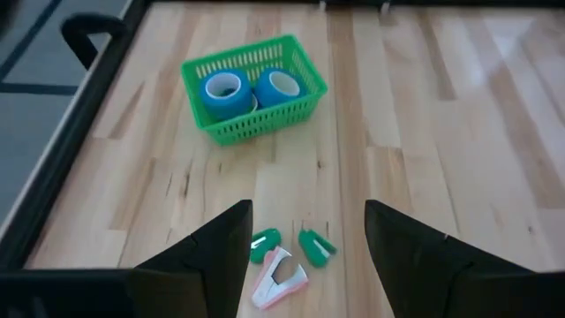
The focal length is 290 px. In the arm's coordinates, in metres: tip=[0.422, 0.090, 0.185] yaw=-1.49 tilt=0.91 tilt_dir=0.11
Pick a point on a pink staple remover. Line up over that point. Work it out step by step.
Pink staple remover: pixel (267, 290)
Going straight down, the gripper lands at: (303, 289)
Offset right in the image ≈ -0.034 m
Offset up in the image ≈ -0.001 m
Image right, in the arm's axes = (cos(yaw), sin(yaw)) = (cos(-1.49), sin(-1.49)) = (0.081, -0.997)
Image up, in the arm's axes = (-sin(yaw), cos(yaw)) = (0.997, 0.081)
Move = offset right · image right + offset up · image up = -0.034 · (0.081, -0.997) + (-0.001) · (0.997, 0.081) = (-0.004, 0.034) m
Target = tip + move = (0.422, 0.090) + (-0.004, 0.034) = (0.418, 0.124) m
Distance to move = √((-0.004)² + 0.034²) = 0.034 m
Lined up before the move (within 0.02 m)? 0.034 ≥ 0.02, so no
